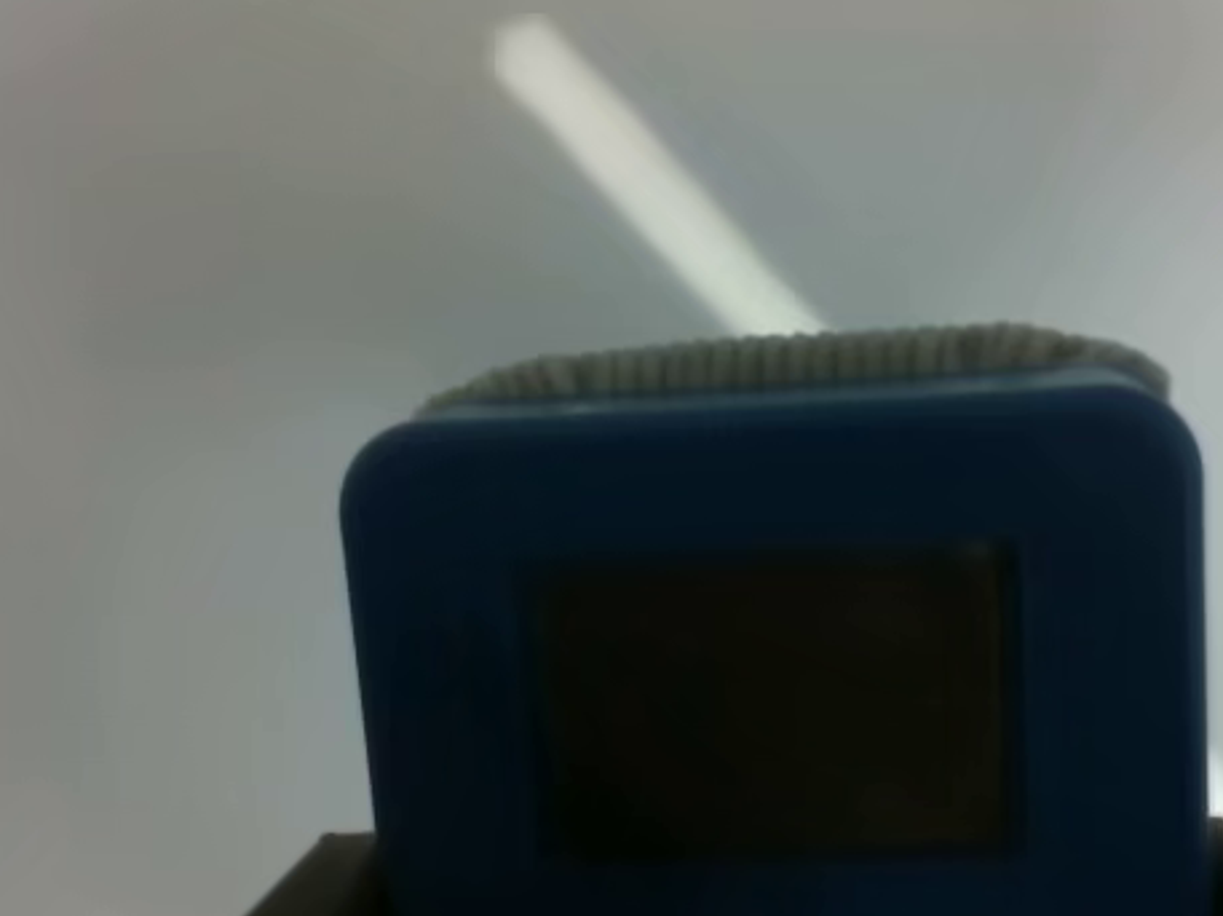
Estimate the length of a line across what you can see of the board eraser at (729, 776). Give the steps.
Real span: about 5.2 cm
Edge pixels: (372, 783), (1202, 767)
Span in the image = sqrt((1202 - 372)^2 + (783 - 767)^2) = 830 px
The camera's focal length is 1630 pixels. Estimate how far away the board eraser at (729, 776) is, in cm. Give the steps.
Depth = focal length * real span / span in the image = 1630 * 5.2 / 830 = 10.2 cm
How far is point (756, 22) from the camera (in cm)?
19.7
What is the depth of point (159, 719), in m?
0.199
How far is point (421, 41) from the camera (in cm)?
19.5
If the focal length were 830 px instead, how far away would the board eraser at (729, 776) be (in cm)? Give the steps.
Depth = focal length * real span / span in the image = 830 * 5.2 / 830 = 5.2 cm
